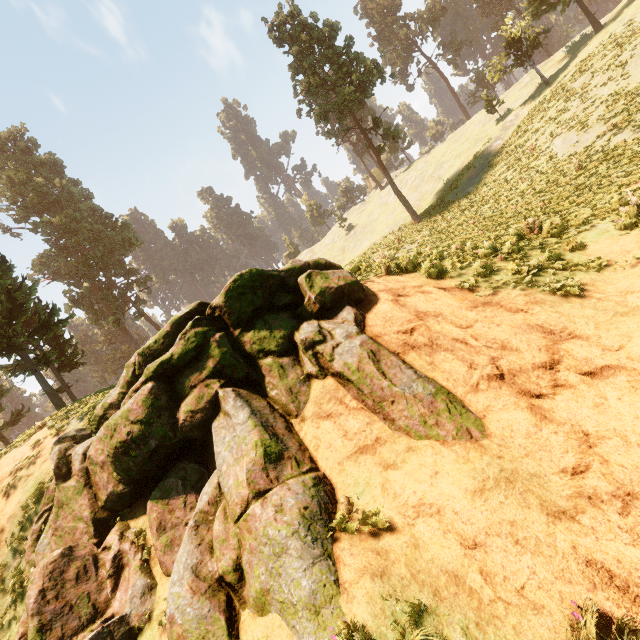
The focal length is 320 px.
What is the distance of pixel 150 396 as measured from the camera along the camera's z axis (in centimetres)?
808

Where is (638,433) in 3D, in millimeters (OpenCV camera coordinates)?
(4945, 1762, 4969)

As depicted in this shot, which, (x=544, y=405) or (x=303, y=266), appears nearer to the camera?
(x=544, y=405)

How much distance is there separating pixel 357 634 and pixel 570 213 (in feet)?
46.2

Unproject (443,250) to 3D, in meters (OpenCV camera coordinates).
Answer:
(4.87, -2.74, 12.62)

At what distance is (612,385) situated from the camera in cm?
568

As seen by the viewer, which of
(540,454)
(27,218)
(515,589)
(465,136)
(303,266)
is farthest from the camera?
(465,136)

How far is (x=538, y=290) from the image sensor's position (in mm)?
8008

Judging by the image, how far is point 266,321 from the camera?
8.66m

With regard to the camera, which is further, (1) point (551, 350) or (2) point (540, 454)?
(1) point (551, 350)

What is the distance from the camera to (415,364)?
720 cm

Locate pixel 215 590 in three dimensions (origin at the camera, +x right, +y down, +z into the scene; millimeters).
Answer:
(-1763, 4563, 5398)

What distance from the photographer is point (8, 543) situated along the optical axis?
9.98 meters

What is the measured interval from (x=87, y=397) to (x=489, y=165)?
34.3 metres

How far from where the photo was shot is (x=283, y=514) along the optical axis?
5199mm

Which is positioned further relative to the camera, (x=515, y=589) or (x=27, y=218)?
(x=27, y=218)

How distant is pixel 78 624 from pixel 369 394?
8.11 meters

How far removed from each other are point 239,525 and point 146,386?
441 cm

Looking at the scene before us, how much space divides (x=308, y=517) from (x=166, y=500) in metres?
4.73

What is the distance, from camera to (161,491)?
8.07 meters

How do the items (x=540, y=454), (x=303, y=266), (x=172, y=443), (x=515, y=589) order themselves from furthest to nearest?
(x=303, y=266)
(x=172, y=443)
(x=540, y=454)
(x=515, y=589)

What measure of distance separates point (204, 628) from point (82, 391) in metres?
88.1

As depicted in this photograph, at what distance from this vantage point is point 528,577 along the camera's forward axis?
13.1 ft
